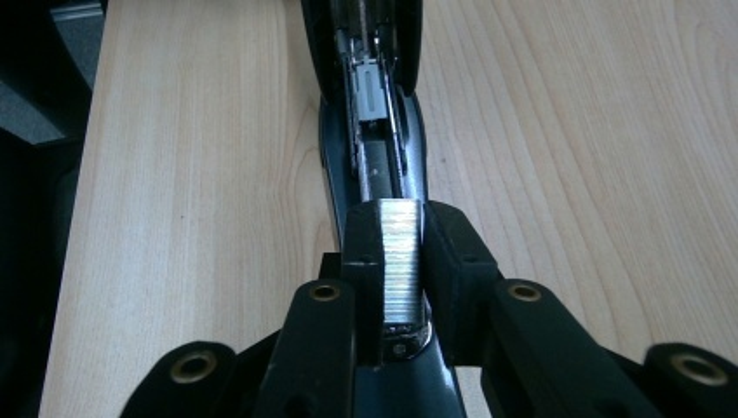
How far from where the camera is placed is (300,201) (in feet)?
0.627

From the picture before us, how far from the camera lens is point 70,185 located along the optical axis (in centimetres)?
31.0

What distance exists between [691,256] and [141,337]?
0.253 m

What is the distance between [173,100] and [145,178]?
0.168 ft

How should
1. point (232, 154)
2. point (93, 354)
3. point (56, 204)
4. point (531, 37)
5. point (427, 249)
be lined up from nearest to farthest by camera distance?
point (427, 249), point (93, 354), point (232, 154), point (531, 37), point (56, 204)

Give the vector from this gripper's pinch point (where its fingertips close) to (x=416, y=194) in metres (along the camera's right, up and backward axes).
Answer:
(0.013, 0.013, -0.055)

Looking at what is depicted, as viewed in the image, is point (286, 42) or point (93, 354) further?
point (286, 42)

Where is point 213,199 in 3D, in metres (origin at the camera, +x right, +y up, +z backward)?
(-0.080, 0.005, -0.194)

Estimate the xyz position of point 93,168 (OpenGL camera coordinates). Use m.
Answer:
(-0.149, 0.022, -0.203)

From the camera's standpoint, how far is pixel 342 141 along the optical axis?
18.1cm

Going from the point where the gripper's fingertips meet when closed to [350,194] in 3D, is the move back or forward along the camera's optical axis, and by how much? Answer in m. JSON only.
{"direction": "forward", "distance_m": 0.060}

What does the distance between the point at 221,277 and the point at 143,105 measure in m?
0.118

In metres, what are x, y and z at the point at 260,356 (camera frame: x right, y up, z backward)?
(-0.019, -0.026, -0.065)

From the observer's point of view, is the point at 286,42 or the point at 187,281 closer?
the point at 187,281

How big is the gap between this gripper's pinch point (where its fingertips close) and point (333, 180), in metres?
0.073

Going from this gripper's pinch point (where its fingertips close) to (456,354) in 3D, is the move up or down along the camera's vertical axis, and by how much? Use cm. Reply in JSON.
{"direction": "down", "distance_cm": 2.4}

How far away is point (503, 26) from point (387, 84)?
11.4cm

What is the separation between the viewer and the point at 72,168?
0.332 metres

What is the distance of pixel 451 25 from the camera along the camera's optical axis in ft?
0.759

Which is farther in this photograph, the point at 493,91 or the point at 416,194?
the point at 493,91

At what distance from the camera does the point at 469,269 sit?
7.4 centimetres

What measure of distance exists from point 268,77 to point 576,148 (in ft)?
0.575

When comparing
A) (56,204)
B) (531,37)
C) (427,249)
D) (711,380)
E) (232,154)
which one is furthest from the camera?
(56,204)

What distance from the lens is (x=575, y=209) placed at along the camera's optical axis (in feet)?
0.600

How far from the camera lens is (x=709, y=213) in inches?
7.06

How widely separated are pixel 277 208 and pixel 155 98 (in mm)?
106

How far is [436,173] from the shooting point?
0.194 meters
